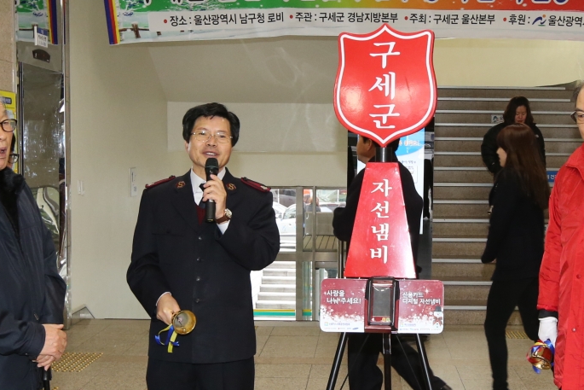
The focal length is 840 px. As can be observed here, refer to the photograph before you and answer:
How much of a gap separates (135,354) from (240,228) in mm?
3544

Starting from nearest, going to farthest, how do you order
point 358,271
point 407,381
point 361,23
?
point 358,271 → point 407,381 → point 361,23

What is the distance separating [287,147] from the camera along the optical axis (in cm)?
906

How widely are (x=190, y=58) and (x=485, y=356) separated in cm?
442

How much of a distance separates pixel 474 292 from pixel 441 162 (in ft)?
6.78

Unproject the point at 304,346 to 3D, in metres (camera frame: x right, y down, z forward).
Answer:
(0.11, 1.17, 6.40)

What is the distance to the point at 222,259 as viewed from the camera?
3.00m

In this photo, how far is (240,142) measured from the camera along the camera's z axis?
910cm

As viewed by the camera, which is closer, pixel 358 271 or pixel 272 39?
pixel 358 271

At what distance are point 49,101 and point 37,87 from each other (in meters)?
0.24

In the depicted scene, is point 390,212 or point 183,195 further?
point 183,195

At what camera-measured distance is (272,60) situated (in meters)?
8.54

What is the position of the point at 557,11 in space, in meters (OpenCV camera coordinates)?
(2.11, -1.45, 6.52)

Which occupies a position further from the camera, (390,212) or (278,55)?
(278,55)

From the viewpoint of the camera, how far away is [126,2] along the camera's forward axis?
22.4 feet

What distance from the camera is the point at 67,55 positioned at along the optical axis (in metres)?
7.17

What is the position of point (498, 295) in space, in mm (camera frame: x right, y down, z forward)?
(1208, 588, 4777)

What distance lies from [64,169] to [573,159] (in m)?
5.07

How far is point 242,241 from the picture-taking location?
2938 mm

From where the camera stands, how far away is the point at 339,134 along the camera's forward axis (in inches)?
351

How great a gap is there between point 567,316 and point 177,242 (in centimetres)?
139

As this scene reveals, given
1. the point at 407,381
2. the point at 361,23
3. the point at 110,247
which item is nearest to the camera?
the point at 407,381

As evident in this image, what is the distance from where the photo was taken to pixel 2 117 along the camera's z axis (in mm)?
2635
